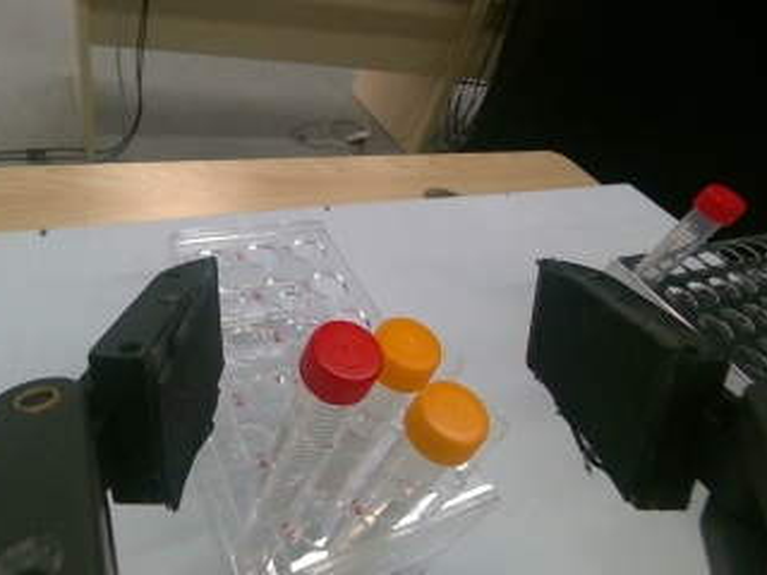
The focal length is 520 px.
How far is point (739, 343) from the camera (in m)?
0.28
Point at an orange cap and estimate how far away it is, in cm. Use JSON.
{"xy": [444, 413], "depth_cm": 13.7}
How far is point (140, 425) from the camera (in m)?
0.07
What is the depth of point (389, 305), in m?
0.35
